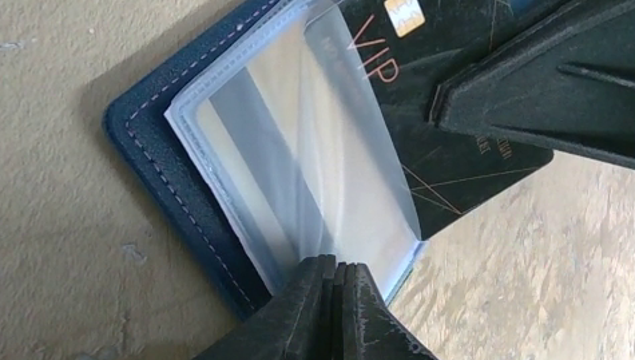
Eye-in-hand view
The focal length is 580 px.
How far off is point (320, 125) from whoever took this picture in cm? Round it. About 15cm
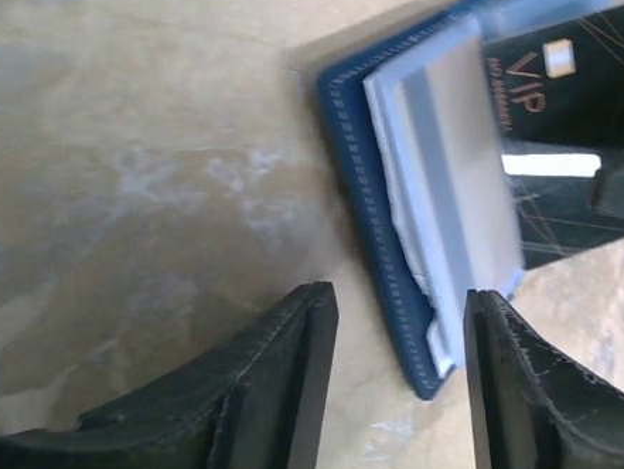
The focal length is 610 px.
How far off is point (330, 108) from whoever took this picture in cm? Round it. About 15cm
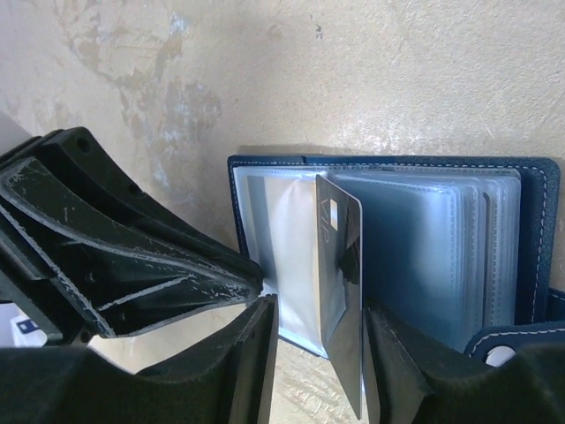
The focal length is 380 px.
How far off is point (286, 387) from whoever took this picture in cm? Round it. About 23cm
